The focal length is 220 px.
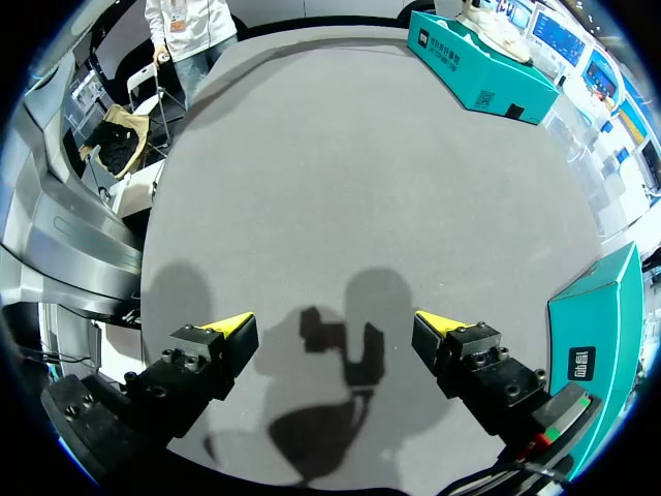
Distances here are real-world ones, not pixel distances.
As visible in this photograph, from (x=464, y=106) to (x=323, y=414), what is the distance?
1.890 feet

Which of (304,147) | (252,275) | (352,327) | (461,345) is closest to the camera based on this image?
(461,345)

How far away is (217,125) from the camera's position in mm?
337

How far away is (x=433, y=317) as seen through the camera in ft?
0.304

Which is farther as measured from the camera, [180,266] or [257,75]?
[257,75]

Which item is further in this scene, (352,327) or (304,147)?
(304,147)

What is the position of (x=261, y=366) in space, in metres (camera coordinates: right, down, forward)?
(-0.081, 0.141, 0.202)

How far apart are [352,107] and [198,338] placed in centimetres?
38.7

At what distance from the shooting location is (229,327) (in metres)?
0.086

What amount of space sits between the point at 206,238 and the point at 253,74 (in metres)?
0.431

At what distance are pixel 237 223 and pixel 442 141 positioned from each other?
337 millimetres

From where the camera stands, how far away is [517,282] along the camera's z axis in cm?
22.1

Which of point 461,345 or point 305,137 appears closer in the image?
point 461,345

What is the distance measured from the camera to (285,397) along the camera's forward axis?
189 millimetres

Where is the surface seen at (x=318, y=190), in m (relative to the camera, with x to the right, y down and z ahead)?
(-0.021, -0.060, 0.275)

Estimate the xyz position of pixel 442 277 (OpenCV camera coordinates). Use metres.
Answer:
(0.125, 0.046, 0.232)

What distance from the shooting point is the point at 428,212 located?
261 mm

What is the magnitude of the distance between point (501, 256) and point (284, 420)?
1.117 ft

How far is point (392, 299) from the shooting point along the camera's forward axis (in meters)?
0.226

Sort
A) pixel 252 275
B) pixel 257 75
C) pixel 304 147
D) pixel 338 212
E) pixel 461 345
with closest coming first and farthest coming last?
pixel 461 345 → pixel 252 275 → pixel 338 212 → pixel 304 147 → pixel 257 75

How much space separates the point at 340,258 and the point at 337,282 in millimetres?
27

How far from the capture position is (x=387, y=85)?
364 mm

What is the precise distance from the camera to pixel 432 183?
0.276 m
